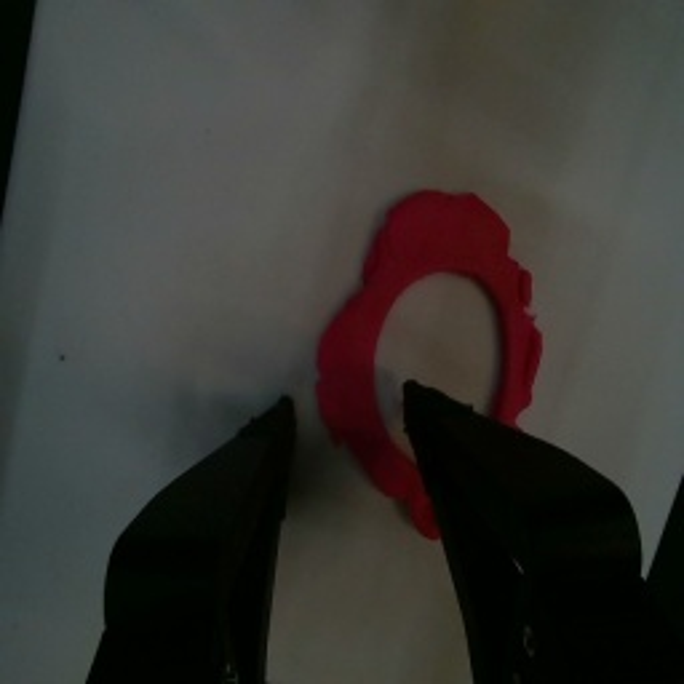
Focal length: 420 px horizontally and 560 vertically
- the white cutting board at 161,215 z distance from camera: 12.8 centimetres
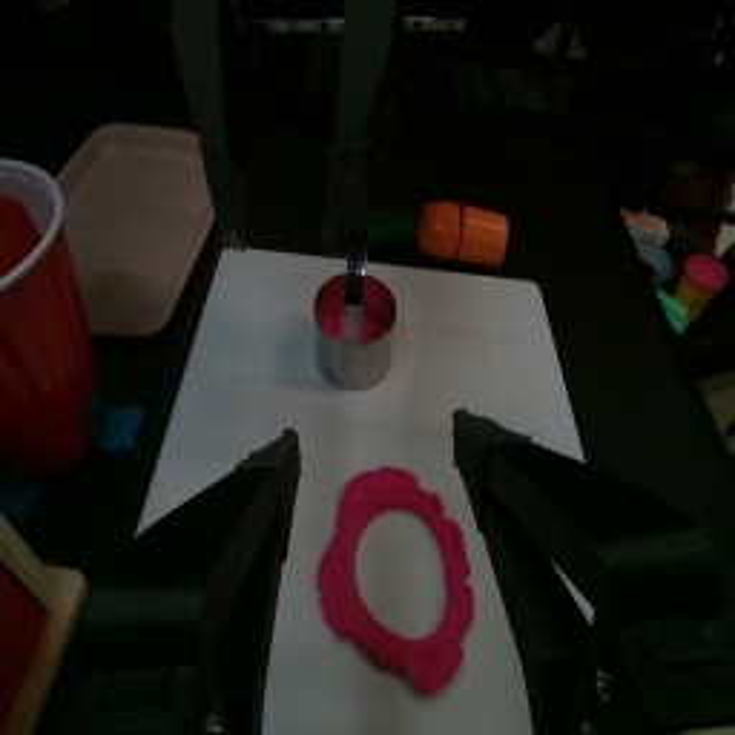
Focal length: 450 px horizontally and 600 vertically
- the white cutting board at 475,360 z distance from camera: 32.5 centimetres
